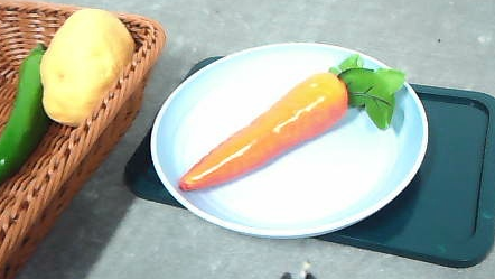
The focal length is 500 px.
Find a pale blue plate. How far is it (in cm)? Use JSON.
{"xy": [330, 182], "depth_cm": 35.7}
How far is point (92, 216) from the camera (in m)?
0.360
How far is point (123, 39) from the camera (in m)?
0.376
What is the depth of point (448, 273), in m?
0.316
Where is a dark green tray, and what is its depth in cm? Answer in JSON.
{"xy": [440, 221], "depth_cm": 33.4}
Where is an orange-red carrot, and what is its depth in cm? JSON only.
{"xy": [316, 103], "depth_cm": 36.0}
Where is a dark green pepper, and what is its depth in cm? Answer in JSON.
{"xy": [27, 123], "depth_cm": 36.9}
